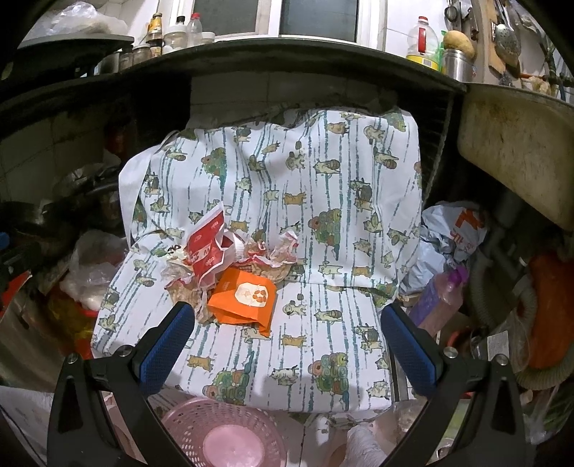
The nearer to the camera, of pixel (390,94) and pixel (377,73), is pixel (377,73).
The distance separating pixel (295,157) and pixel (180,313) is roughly 13.3 inches.
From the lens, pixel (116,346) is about 10.5 inches away.
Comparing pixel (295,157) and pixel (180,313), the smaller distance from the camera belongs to pixel (180,313).
